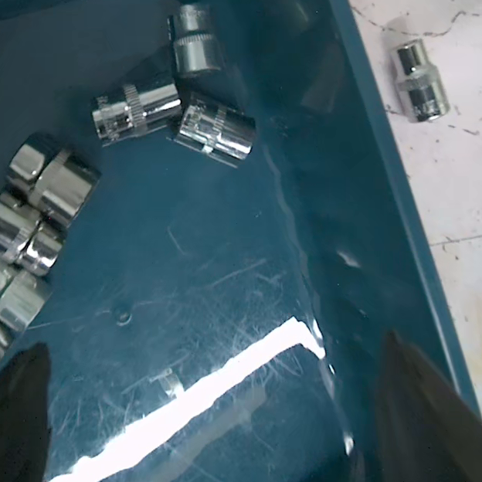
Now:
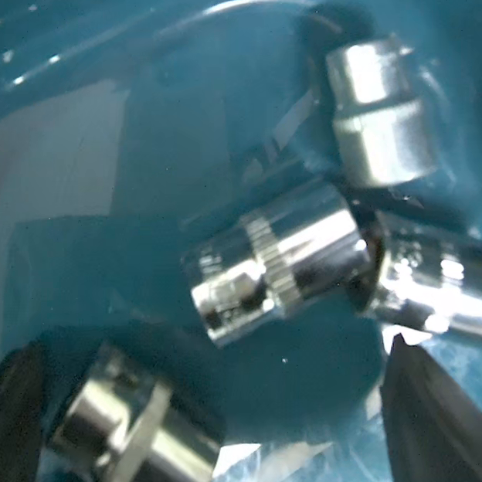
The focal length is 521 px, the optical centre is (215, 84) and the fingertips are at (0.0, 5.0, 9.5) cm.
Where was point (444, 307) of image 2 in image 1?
[213, 138]
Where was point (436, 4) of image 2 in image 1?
out of view
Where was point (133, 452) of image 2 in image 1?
[48, 175]
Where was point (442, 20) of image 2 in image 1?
out of view
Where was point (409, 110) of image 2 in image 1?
[207, 37]
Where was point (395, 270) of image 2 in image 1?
[191, 116]
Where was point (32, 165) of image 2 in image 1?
[16, 46]
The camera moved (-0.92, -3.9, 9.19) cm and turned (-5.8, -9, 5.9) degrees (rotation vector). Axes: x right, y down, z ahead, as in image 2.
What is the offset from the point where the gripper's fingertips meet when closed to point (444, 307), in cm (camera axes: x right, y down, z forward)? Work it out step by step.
Match in image 1: (213, 138)
Lens distortion: small
Corrected for the turn = (213, 138) rotated by (5.8, 9, -5.9) degrees = (298, 81)
Parallax in y = 81 - 307 = -226 px
Pixels from centre = 81 - 84 = -3 px
Depth = (focal length · move down - pixels from centre · move ahead) / parallax = (521 · (-3.9) - (-3) · 9.19) / (-226) = (-2031.9 - (-27.57)) / (-226) = -2004.33 / (-226) = 8.9 cm
Right of the camera ≈ 3.9 cm
Down from the camera ≈ 3.6 cm
From the fingertips = (right, down, depth) - fingertips = (3.9, 3.6, 8.9) - (0.0, 5.0, 9.5) = (3.9, -1.4, -0.6) cm
Is that point where the fingertips would close? maybe
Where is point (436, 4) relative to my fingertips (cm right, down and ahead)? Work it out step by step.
Match in image 1: out of view, so can't triangulate
Estimated depth ≈ 8.8 cm
Right of the camera = (x - centre x) · depth / focal length = (436 - 215) · 8.8 / 521 = 3.7 cm
Down from the camera = (y - centre y) · depth / focal length = (4 - 84) · 8.8 / 521 = -1.4 cm
From the fingertips = (right, down, depth) - fingertips = (3.7, -1.4, 8.8) - (0.0, 5.0, 9.5) = (3.7, -6.4, -0.7) cm
Is that point where the fingertips would close? no
